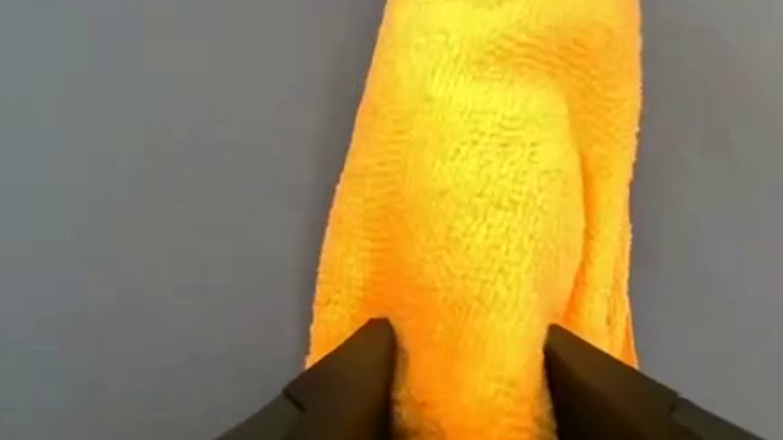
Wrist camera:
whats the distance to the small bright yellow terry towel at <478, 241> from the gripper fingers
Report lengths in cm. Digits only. 2.4
